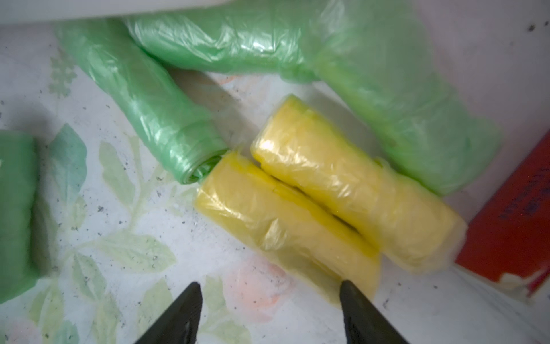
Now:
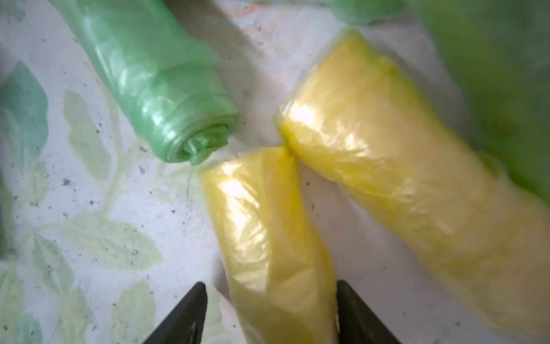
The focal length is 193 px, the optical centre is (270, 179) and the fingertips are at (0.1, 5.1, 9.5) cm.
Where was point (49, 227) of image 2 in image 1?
[86, 245]
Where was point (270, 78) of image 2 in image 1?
[247, 121]
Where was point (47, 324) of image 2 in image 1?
[83, 327]
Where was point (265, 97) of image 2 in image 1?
[245, 134]
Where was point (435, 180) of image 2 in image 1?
[348, 174]
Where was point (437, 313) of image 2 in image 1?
[383, 276]
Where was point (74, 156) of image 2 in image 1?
[107, 188]
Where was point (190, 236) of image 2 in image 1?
[197, 240]
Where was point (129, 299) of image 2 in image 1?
[151, 296]
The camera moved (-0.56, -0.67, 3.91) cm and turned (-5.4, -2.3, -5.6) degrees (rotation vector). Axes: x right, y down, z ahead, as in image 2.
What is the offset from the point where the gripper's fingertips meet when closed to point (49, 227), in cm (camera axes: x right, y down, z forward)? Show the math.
Same point in image 1: (86, 245)
Lens distortion: small
Without the rotation = (86, 245) rotated by (5.4, 2.3, 5.6) degrees = (100, 207)
Disparity in x = 100 - 49 = 51 px
Pixels from centre = 100 - 270 = -170 px
Depth = (focal length * move right - pixels from centre * move ahead) / disparity = (193 * (-0.56) - (-170) * 3.91) / 51 = (-108.08 - (-664.7)) / 51 = 556.62 / 51 = 10.9 cm
Right of the camera: about -12.5 cm
Down from the camera: about 2.5 cm
Offset = (right, down, depth) - fingertips = (-12.5, 2.5, 10.9) - (0.1, 5.1, 9.5) = (-12.6, -2.6, 1.4) cm
Between the fingers? no
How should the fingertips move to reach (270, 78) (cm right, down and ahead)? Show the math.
Same point in image 1: (247, 121)
Lens distortion: small
Without the rotation = (247, 121) rotated by (5.4, 2.3, 5.6) degrees = (261, 99)
Disparity in y = 99 - 78 = 21 px
Pixels from centre = 99 - 179 = -80 px
Depth = (focal length * move down - pixels from centre * move ahead) / disparity = (193 * (-0.67) - (-80) * 3.91) / 21 = (-129.31 - (-312.8)) / 21 = 183.49 / 21 = 8.7 cm
Right of the camera: about 0.0 cm
Down from the camera: about -4.3 cm
Offset = (right, down, depth) - fingertips = (0.0, -4.3, 8.7) - (0.1, 5.1, 9.5) = (-0.1, -9.4, -0.8) cm
Between the fingers? no
